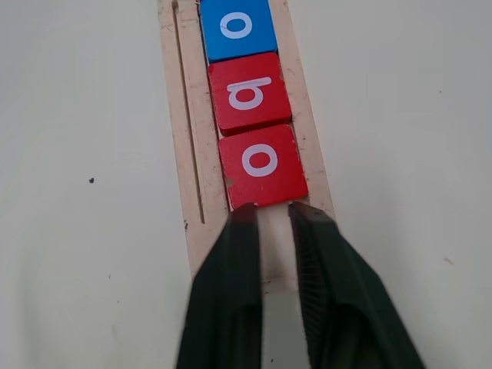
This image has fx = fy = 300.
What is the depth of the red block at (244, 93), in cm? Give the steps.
Actual span ≈ 3.2 cm
Opposite edges: (213, 101), (284, 85)
Span in the image = √((284 - 213)² + (101 - 85)²) = 73 px
Depth = focal length · actual span / span in the image = 300 · 3.2 / 73 = 13.2 cm
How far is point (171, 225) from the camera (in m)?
0.131
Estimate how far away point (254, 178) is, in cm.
12.3
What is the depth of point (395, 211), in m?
0.131
